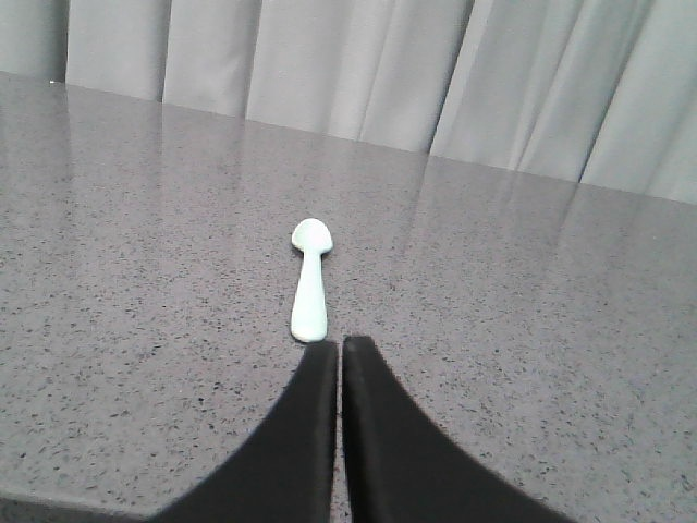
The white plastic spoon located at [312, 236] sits 42.2 cm from the camera.
